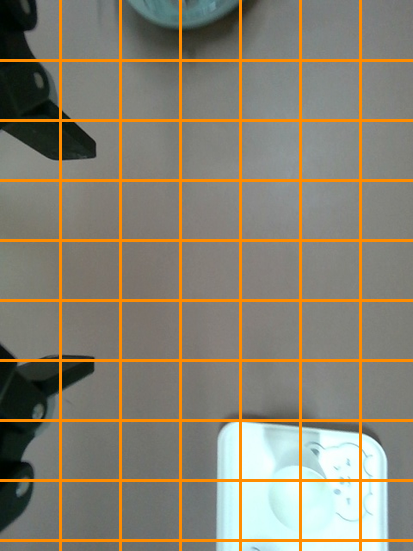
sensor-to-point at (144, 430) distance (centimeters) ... 51.6
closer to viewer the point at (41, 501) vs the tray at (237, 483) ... tray at (237, 483)
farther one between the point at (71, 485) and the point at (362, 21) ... point at (71, 485)
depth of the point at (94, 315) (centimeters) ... 54.3
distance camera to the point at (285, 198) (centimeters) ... 48.0
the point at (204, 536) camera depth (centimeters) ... 48.8
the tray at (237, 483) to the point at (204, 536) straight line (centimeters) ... 10.0
